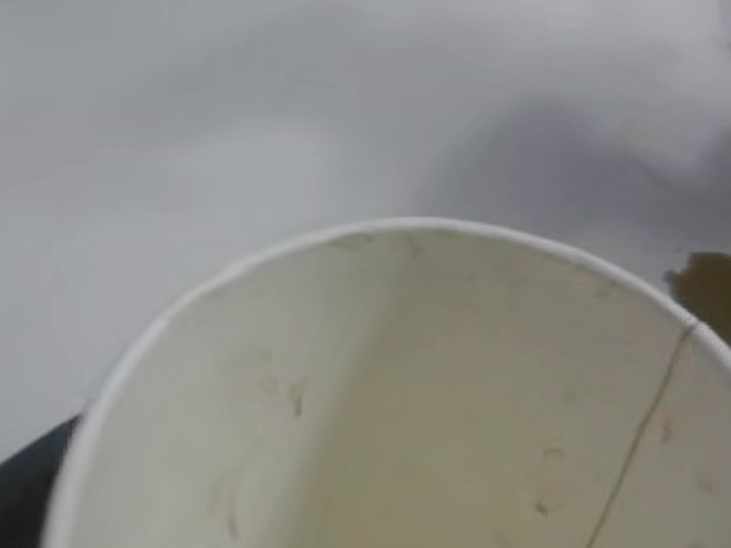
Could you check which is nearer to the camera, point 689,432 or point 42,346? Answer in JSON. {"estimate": "point 689,432"}
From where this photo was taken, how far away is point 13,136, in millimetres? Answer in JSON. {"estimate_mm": 277}
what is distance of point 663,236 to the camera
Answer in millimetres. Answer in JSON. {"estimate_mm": 251}
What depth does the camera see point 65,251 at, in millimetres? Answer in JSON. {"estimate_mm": 251}
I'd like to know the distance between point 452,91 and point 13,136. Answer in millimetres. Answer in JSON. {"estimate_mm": 144}
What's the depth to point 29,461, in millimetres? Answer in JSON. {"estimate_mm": 104}
